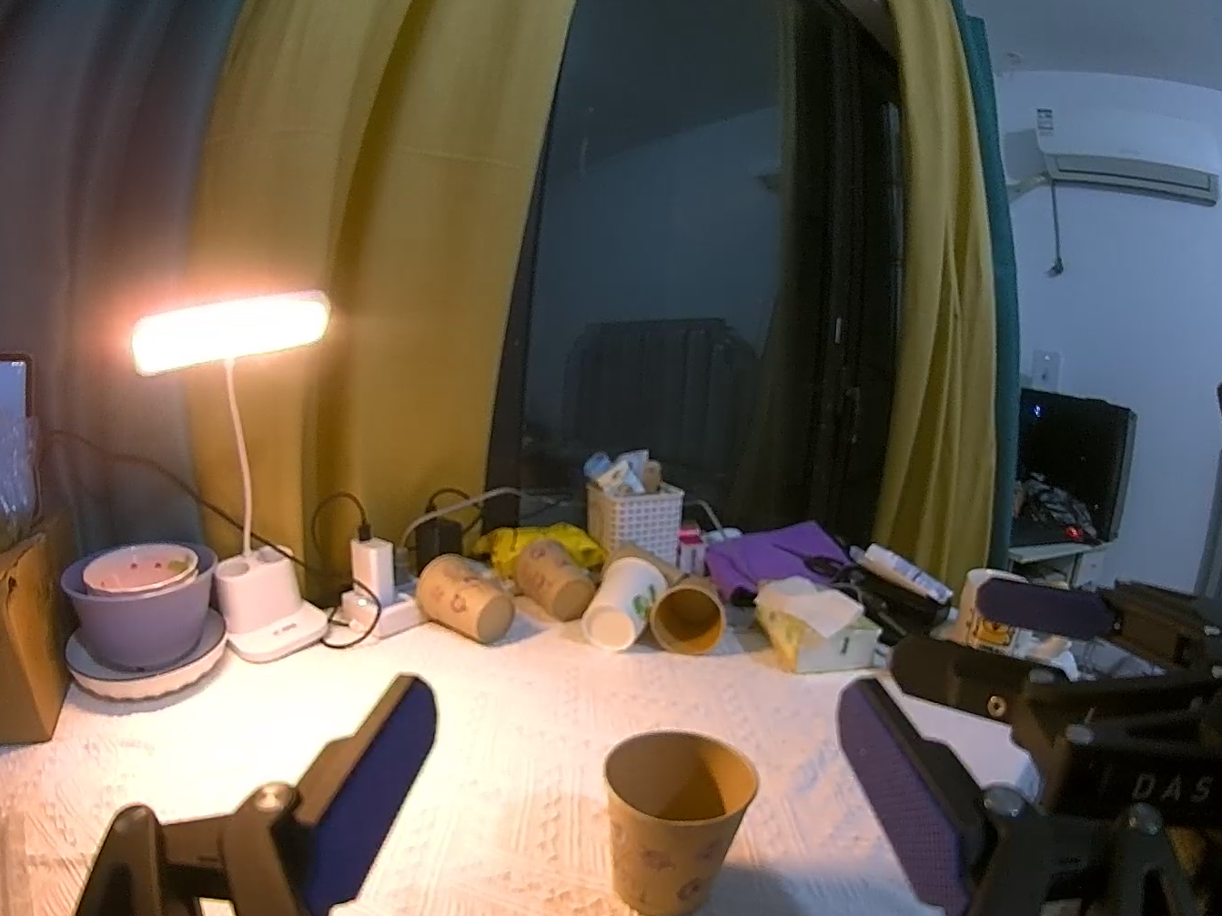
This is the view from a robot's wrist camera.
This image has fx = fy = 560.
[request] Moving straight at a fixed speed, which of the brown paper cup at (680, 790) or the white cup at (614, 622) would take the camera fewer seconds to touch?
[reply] The brown paper cup
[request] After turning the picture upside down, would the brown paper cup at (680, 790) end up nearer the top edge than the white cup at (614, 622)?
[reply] Yes
